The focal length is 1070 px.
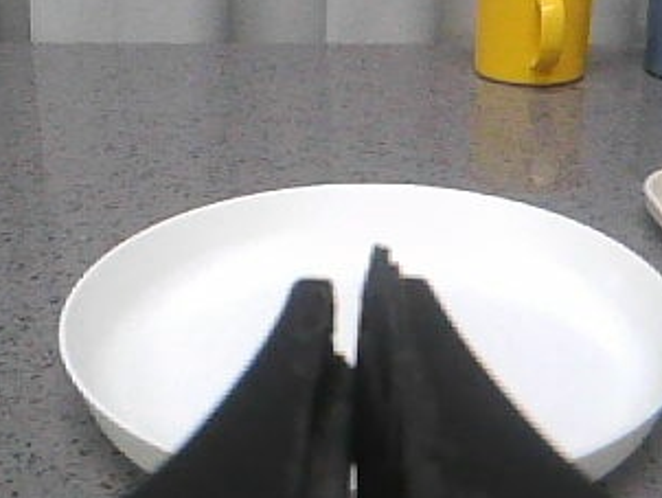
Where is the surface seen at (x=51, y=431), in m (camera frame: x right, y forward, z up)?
(-0.076, 0.308, -0.049)

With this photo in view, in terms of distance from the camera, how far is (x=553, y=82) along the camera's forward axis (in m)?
0.616

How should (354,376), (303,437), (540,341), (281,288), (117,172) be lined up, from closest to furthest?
(303,437) → (354,376) → (540,341) → (281,288) → (117,172)

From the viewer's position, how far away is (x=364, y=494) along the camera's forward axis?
111 millimetres

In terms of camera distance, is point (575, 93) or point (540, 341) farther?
point (575, 93)

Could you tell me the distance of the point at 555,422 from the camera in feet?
0.990

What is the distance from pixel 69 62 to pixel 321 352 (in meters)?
0.606

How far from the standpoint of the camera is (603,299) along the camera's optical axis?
35.6 cm

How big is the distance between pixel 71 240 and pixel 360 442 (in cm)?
32.9

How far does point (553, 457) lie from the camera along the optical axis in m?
0.084

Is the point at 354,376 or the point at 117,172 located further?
the point at 117,172

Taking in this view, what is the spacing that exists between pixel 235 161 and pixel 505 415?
1.401ft

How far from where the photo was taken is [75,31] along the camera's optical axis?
71.5cm

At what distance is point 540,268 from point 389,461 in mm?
294

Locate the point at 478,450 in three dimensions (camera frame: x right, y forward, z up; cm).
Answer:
(1.1, 8.3, -1.5)

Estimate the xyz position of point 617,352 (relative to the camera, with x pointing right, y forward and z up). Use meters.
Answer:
(0.087, 0.333, -0.031)

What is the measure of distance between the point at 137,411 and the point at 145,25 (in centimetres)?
45.4

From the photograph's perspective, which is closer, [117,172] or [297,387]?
[297,387]

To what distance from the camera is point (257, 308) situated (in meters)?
0.370

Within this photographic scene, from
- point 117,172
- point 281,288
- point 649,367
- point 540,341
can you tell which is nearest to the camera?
point 649,367

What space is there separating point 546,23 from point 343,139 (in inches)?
5.64

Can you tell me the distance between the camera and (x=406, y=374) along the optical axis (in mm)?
96

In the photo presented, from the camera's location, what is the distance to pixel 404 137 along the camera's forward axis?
53.7cm
